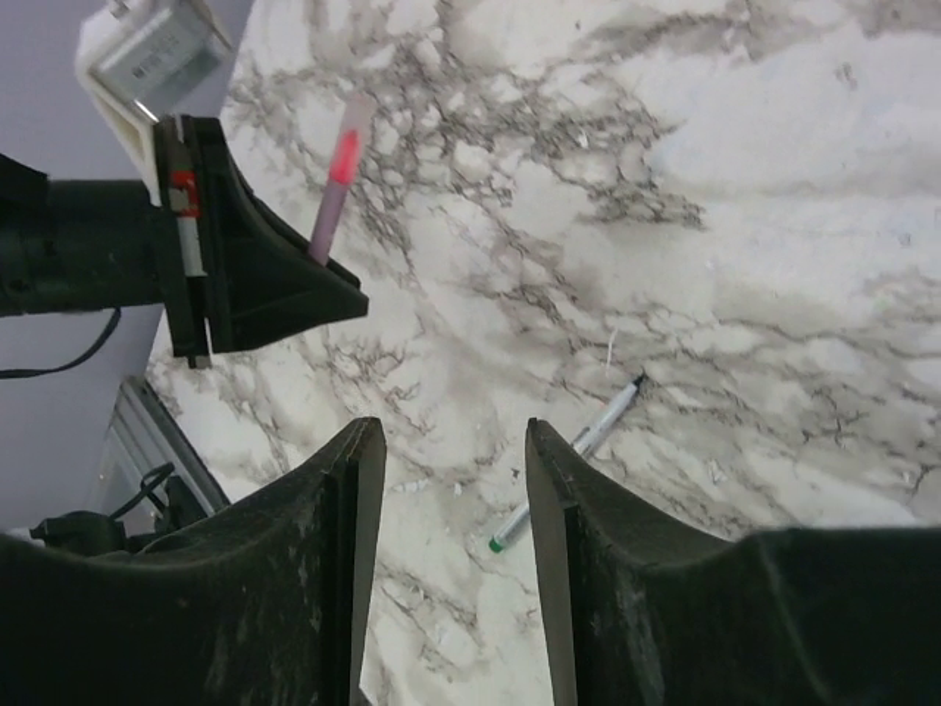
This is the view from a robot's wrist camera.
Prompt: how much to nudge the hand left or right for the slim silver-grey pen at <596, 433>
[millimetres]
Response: Right 69 mm.

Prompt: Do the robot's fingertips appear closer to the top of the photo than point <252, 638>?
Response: Yes.

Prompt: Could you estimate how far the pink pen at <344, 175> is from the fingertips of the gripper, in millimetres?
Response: ~175 mm.

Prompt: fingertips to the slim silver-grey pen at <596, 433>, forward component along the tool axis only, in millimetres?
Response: ~81 mm.

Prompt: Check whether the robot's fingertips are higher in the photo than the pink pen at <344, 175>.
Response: No.

